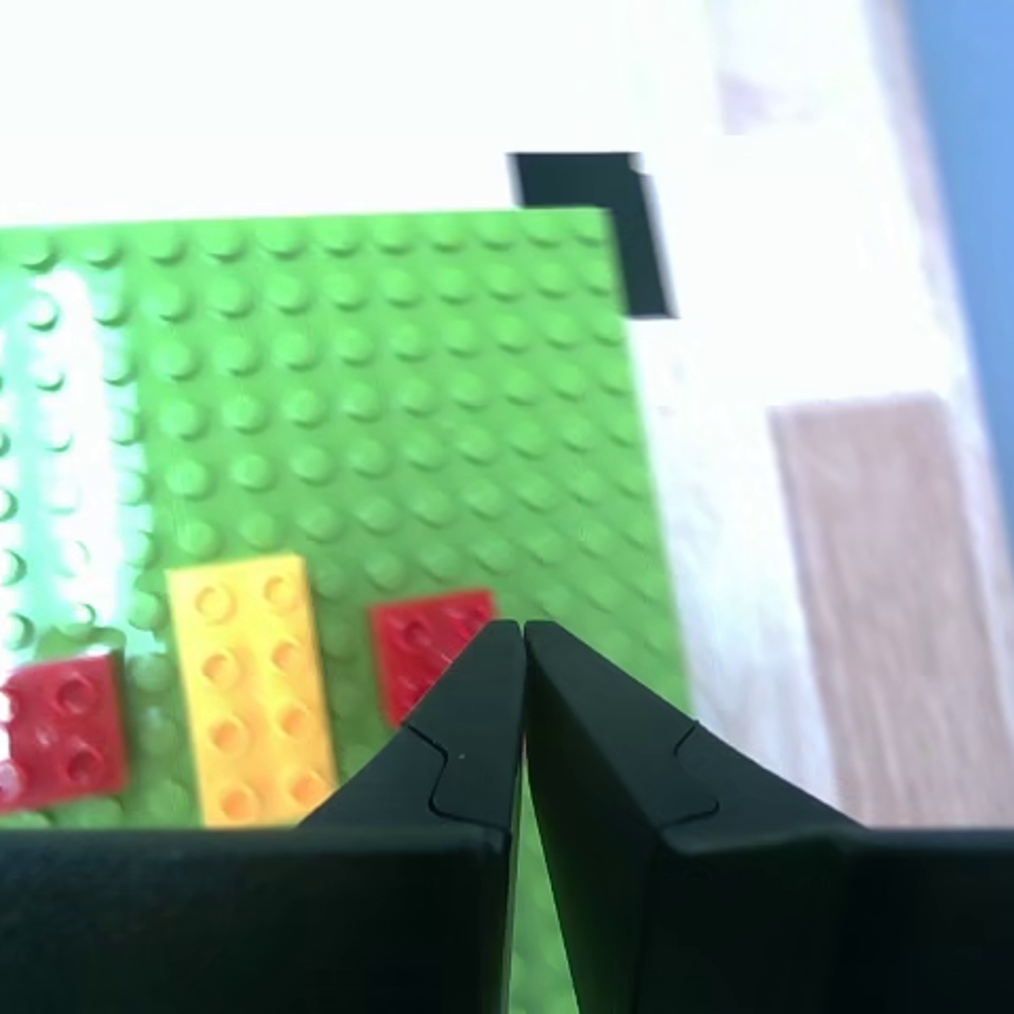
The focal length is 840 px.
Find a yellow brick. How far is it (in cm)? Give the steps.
Location: (241, 613)
Endpoints: (185, 702), (321, 682)
Size in pixels = sqrt((321 - 185)**2 + (702 - 682)**2) = 137 px
Actual size ~ 3.2 cm
Distance from the camera = focal length * actual size / size in pixels = 840 * 3.2 / 137 = 19.6 cm
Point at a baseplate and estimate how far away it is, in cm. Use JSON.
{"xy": [26, 421], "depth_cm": 21.2}
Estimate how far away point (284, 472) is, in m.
0.229
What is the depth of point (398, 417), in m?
0.239
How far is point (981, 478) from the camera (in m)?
0.296
